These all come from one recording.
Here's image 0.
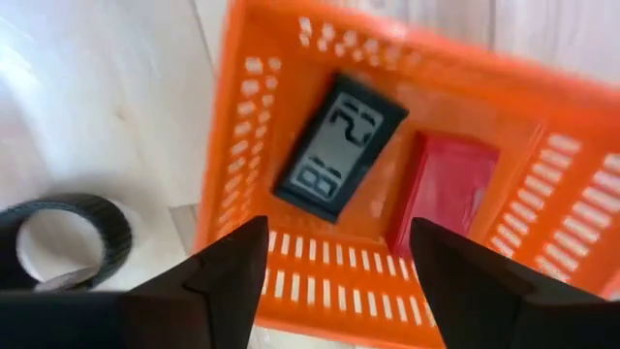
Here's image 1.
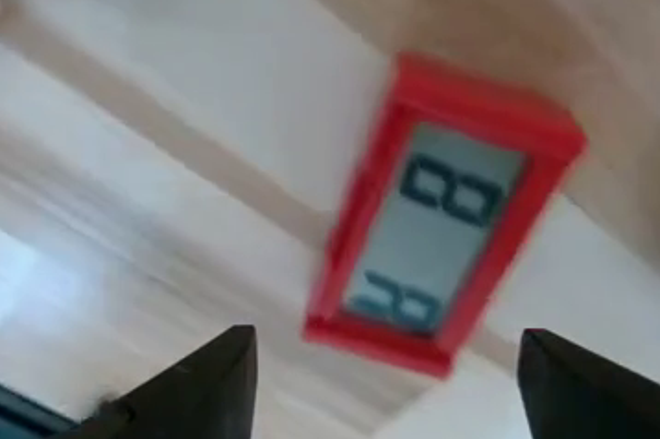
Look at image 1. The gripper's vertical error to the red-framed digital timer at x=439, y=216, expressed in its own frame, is 2 cm up.
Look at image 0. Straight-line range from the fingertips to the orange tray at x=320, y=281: 5 cm.
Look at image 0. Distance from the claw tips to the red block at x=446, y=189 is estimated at 6 cm.
